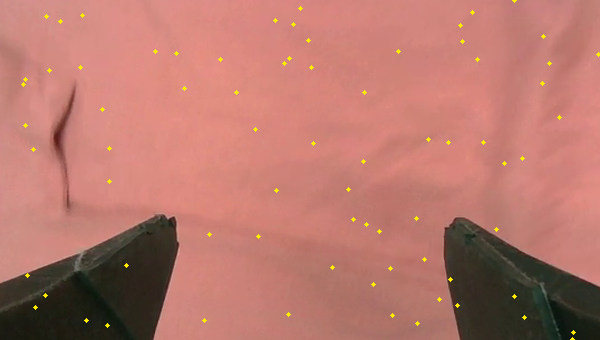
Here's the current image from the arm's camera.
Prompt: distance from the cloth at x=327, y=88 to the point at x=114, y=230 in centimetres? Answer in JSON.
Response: {"value_cm": 17.1}

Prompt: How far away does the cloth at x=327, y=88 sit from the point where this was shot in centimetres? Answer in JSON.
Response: {"value_cm": 28.8}

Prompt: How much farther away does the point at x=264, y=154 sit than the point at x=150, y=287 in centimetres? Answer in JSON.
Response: {"value_cm": 17.0}

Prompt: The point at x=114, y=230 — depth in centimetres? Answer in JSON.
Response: {"value_cm": 33.1}

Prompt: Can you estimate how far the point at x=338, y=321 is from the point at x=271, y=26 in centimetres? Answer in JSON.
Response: {"value_cm": 18.4}

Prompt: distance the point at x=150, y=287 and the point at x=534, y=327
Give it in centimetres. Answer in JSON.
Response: {"value_cm": 9.3}

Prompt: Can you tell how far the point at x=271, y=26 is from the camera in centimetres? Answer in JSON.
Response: {"value_cm": 29.7}

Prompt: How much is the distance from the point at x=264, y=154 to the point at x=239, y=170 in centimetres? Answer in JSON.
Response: {"value_cm": 1.9}

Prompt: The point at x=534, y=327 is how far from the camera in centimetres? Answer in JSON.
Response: {"value_cm": 8.2}

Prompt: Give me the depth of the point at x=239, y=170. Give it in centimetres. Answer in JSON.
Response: {"value_cm": 30.4}

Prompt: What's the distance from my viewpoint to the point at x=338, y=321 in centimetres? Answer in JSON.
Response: {"value_cm": 29.0}

